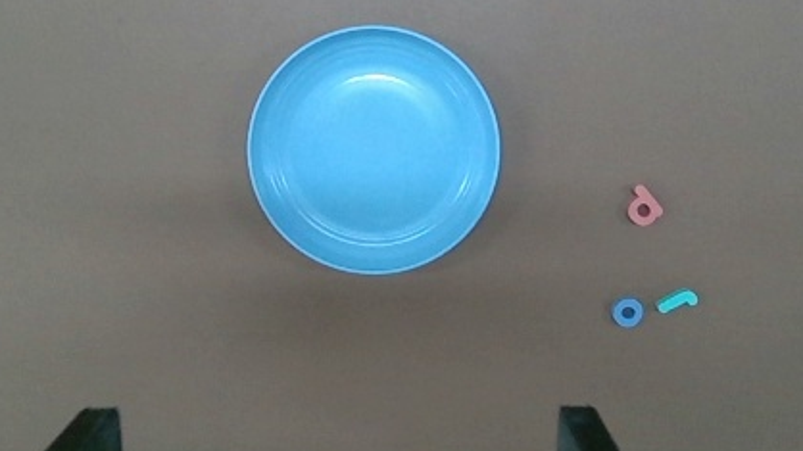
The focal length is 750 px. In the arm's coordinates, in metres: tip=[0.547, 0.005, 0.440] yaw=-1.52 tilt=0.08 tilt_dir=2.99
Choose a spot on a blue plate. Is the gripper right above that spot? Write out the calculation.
Blue plate: pixel (375, 142)
Where the gripper would land: (385, 126)
Error right in the picture: about -0.009 m
Error up in the picture: about -0.013 m
Picture right, in the arm's axes = (cos(yaw), sin(yaw)) = (cos(-1.52), sin(-1.52)) = (0.051, -0.999)
Picture up, in the arm's axes = (-sin(yaw), cos(yaw)) = (0.999, 0.051)
Move = error right * picture right + error up * picture up = -0.009 * (0.051, -0.999) + (-0.013) * (0.999, 0.051) = (-0.013, 0.008) m
New position = tip + move = (0.547, 0.005) + (-0.013, 0.008) = (0.534, 0.013) m
Distance to move = sqrt((-0.013)^2 + 0.008^2) = 0.015 m
Lined up (within 0.02 m)? 0.015 < 0.02, so yes
